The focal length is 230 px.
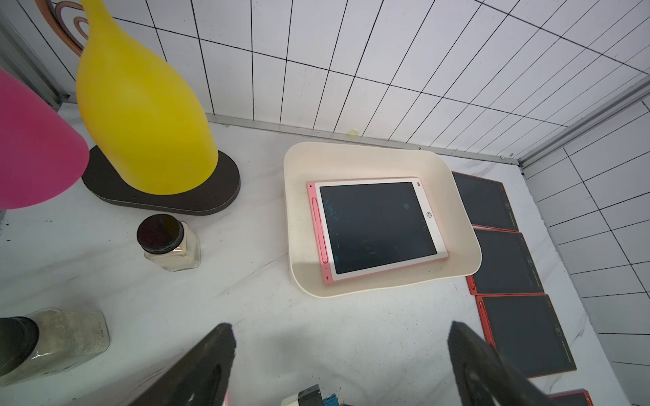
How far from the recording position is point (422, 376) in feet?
1.256

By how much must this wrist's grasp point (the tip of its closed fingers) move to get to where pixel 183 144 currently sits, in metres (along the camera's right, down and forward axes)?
(-0.124, -0.095, 0.091)

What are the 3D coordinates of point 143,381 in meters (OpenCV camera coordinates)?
(-0.236, 0.205, 0.279)

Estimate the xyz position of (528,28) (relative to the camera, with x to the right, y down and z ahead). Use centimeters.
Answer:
(33.5, -28.5, 39.4)

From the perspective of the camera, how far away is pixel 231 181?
1.296 feet

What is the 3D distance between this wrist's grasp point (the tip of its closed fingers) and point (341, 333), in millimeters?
313

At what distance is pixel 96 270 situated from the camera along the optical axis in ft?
1.006

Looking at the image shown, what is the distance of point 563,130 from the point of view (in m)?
0.652

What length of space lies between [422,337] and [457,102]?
0.475 metres

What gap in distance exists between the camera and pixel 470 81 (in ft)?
1.573

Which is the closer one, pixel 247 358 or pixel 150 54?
pixel 150 54

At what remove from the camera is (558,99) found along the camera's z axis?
0.547 m

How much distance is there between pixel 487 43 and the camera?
411 mm

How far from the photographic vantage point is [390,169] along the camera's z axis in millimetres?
521

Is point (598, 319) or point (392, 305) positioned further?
point (598, 319)

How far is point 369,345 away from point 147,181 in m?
0.370

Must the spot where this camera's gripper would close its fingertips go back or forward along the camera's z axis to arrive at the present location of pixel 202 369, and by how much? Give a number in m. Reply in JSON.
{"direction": "back", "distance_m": 0.020}

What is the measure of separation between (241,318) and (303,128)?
0.382 metres

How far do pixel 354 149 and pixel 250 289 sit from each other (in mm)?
298

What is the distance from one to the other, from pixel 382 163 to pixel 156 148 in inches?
16.04

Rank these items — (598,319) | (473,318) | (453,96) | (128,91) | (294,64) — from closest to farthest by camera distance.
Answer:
(128,91) → (294,64) → (473,318) → (453,96) → (598,319)

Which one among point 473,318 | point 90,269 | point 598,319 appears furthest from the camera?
point 598,319

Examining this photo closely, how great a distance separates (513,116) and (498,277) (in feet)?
1.248

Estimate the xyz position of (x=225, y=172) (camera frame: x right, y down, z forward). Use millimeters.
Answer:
(-192, -51, 400)

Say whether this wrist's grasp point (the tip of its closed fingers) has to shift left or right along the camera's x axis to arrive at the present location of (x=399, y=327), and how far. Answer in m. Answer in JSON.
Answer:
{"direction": "right", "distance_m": 0.114}

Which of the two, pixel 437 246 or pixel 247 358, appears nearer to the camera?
pixel 247 358

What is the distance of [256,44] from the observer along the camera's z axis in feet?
1.232
